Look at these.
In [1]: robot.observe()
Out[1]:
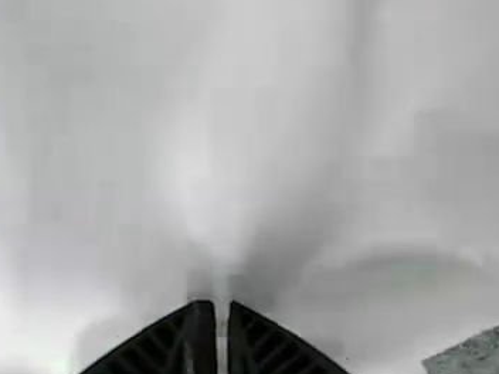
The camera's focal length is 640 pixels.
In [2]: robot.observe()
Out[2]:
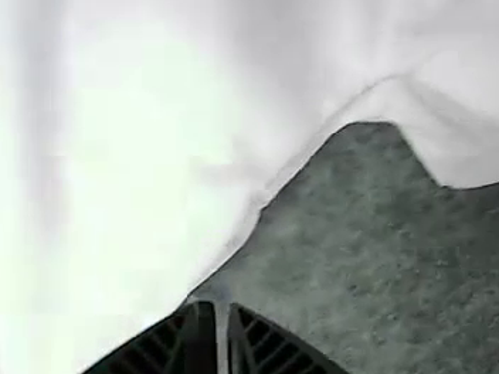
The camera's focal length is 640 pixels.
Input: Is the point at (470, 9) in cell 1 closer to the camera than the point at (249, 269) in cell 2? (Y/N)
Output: Y.
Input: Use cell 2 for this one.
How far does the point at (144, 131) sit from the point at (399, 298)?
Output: 10.6 cm.
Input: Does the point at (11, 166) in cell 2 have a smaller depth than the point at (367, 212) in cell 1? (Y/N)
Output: N.
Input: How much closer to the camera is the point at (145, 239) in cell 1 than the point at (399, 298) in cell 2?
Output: 8.9 cm.
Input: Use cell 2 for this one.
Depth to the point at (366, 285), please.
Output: 22.7 cm.
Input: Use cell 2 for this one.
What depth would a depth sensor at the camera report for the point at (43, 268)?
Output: 22.6 cm.
